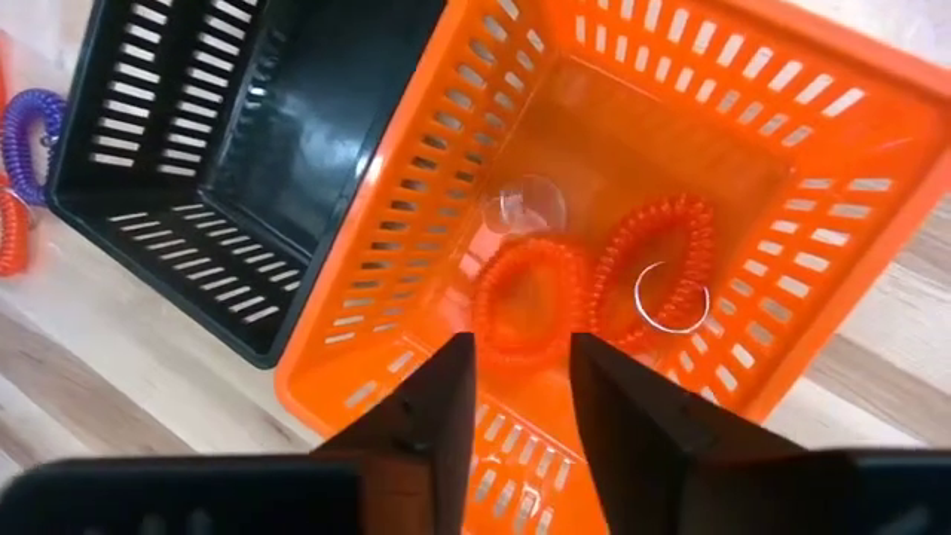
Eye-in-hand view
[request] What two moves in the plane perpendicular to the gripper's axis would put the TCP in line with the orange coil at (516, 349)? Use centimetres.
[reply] right: 0.1 centimetres / down: 3.4 centimetres
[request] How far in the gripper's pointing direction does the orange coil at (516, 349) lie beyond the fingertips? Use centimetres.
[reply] 5.9 centimetres
